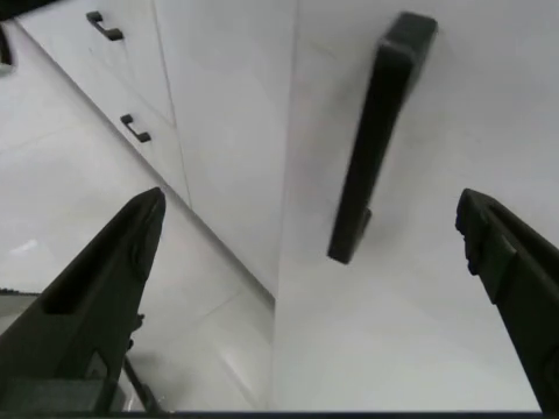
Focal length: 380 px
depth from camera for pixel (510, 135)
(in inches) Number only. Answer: 8.6
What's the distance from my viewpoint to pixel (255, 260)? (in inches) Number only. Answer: 25.5
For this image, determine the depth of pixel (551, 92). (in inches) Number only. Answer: 7.6
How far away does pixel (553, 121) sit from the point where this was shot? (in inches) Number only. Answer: 7.7
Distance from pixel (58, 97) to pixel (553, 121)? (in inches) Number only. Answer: 54.7
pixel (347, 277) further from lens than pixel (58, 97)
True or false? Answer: false
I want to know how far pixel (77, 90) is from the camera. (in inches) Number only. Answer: 50.0
